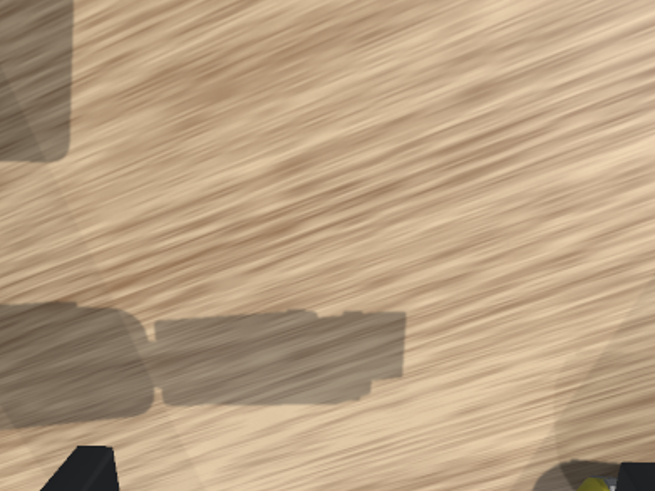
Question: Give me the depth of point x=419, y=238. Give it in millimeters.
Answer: 146 mm

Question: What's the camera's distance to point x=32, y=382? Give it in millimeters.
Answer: 175 mm

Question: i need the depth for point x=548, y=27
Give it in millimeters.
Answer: 126 mm

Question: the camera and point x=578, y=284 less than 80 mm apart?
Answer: No

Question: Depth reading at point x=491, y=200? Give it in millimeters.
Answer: 141 mm

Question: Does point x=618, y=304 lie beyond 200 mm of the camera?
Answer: No

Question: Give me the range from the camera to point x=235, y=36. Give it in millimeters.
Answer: 133 mm

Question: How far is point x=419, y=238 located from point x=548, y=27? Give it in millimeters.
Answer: 60 mm

